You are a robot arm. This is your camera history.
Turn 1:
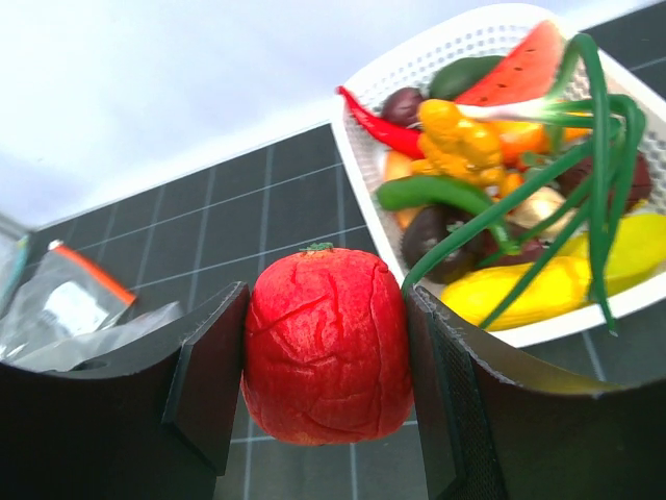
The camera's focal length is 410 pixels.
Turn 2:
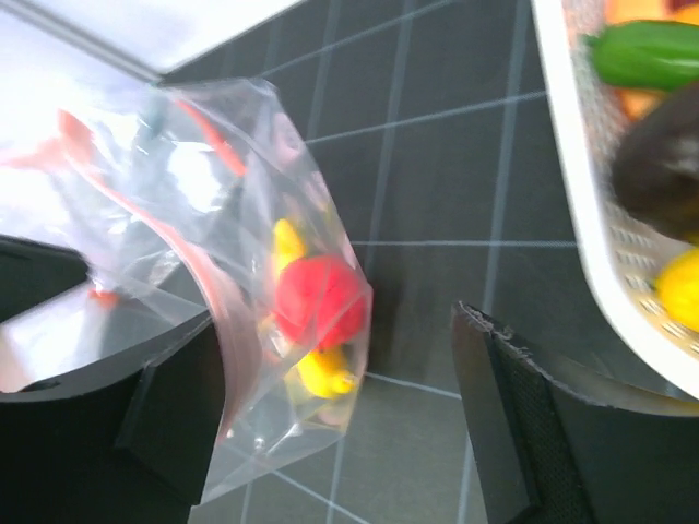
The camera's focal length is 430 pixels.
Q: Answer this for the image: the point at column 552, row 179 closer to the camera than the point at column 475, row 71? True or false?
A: True.
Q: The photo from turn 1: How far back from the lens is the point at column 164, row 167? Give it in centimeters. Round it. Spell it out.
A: Sixty-seven centimetres.
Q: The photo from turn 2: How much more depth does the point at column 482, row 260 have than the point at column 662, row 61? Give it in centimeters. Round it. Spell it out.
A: Eleven centimetres.
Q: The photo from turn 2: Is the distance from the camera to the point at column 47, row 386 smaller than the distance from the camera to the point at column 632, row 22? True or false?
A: True.
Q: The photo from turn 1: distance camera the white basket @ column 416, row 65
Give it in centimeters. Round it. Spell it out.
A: Forty-six centimetres.
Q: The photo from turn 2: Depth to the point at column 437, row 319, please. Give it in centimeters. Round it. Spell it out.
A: Thirty-one centimetres.
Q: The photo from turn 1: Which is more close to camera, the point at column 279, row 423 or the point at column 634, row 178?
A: The point at column 279, row 423.
